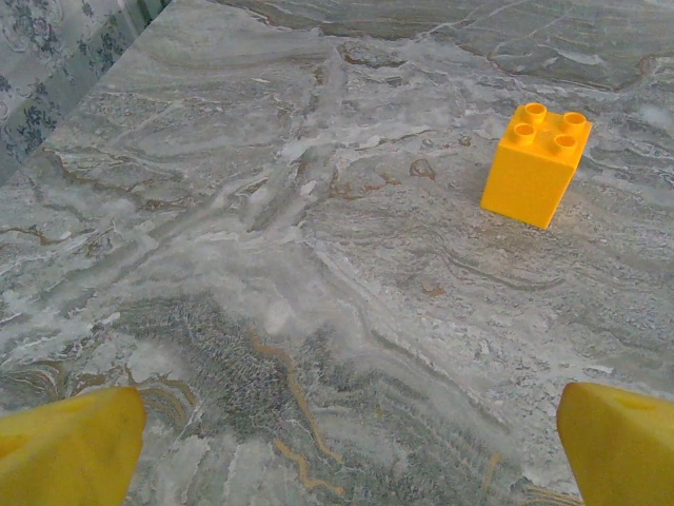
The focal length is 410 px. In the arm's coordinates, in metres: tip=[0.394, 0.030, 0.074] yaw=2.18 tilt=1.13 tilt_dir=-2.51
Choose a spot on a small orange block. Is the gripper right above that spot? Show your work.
Small orange block: pixel (539, 152)
Where the gripper would land: (355, 467)
Offset right in the image ≈ 0.078 m
Offset up in the image ≈ 0.107 m
Image right, in the arm's axes = (cos(yaw), sin(yaw)) = (cos(2.18), sin(2.18)) = (-0.572, 0.820)
Image up, in the arm's axes = (-sin(yaw), cos(yaw)) = (-0.820, -0.572)
Move = offset right × image right + offset up × image up = 0.078 × (-0.572, 0.820) + 0.107 × (-0.820, -0.572) = (-0.132, 0.003) m
Target = tip + move = (0.394, 0.030) + (-0.132, 0.003) = (0.262, 0.033) m
Distance to move = √((-0.132)² + 0.003²) = 0.132 m
Lined up (within 0.02 m)? 0.132 ≥ 0.02, so no
